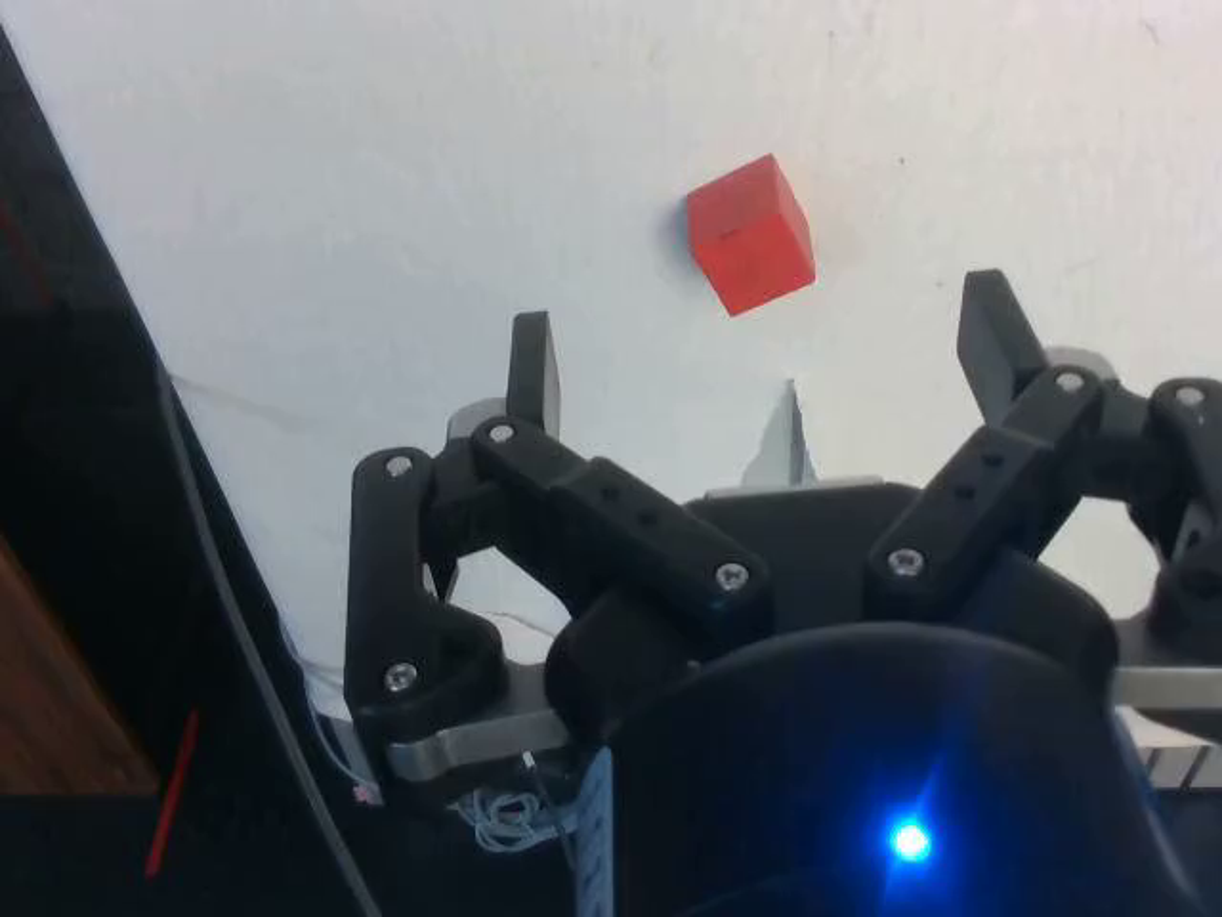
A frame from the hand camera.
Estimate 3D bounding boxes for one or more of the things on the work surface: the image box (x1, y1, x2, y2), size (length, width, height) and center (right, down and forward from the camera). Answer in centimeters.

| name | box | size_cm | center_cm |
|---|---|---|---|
| red cube | [687, 155, 815, 315] | [5.3, 5.1, 5.5] | [7.3, -11.7, 59.1] |

